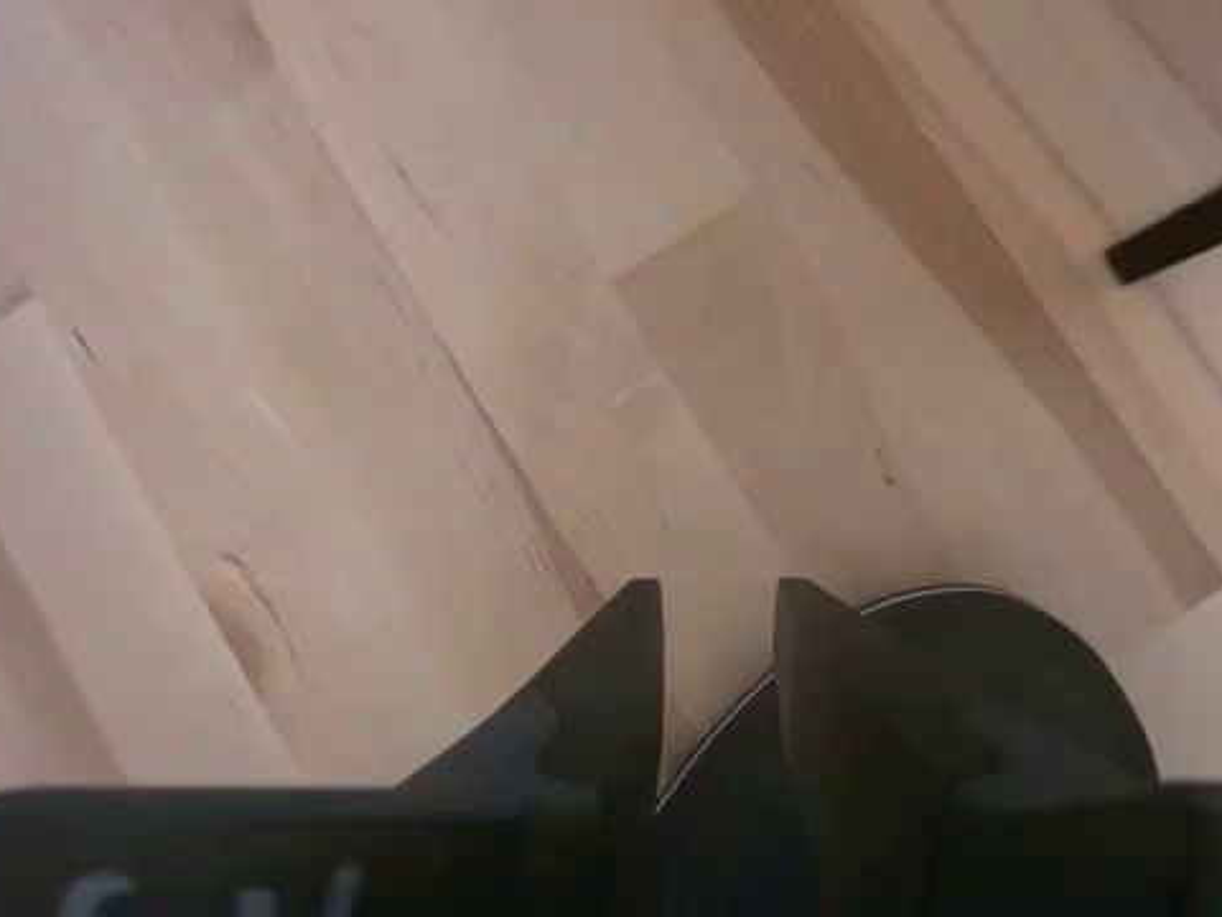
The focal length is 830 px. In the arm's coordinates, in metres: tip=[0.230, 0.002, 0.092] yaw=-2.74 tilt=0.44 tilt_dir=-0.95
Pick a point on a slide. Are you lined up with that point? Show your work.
Slide: pixel (1014, 668)
Where the gripper would land: (736, 567)
Offset right in the picture ≈ 0.064 m
Offset up in the picture ≈ -0.022 m
Picture right, in the arm's axes = (cos(yaw), sin(yaw)) = (cos(-2.74), sin(-2.74)) = (-0.920, -0.391)
Picture up, in the arm's axes = (-sin(yaw), cos(yaw)) = (0.391, -0.920)
Move = offset right · picture right + offset up · picture up = 0.064 · (-0.920, -0.391) + (-0.022) · (0.391, -0.920) = (-0.067, -0.005) m
Target = tip + move = (0.230, 0.002) + (-0.067, -0.005) = (0.163, -0.003) m
Distance to move = √((-0.067)² + (-0.005)²) = 0.067 m
Lined up (within 0.02 m)? 0.067 ≥ 0.02, so no
